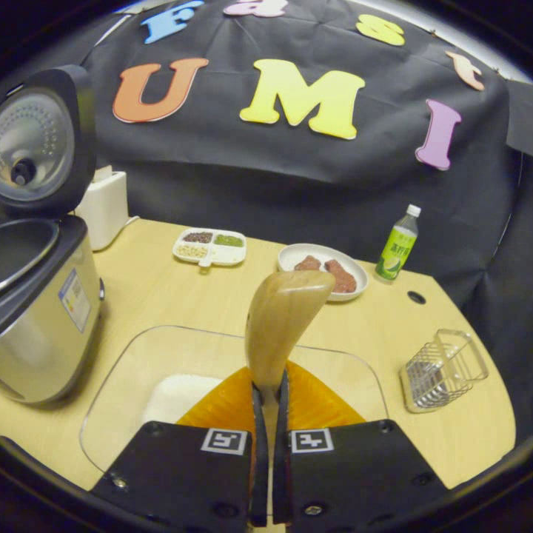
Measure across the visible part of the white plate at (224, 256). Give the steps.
Physical span ≈ 16.6 cm
Opposite edges: (173, 245), (246, 250)
Span in pixels = √((246 - 173)² + (250 - 245)²) = 73 px
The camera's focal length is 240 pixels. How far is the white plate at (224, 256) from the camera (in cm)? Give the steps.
Distance from the camera = focal length × physical span / span in pixels = 240 × 16.6 / 73 = 54.6 cm
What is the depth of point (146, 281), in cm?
39.3
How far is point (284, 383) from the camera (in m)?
0.111
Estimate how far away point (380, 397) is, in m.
0.252
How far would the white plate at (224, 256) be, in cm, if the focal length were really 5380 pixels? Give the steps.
Distance from the camera = focal length × physical span / span in pixels = 5380 × 16.6 / 73 = 1223.4 cm
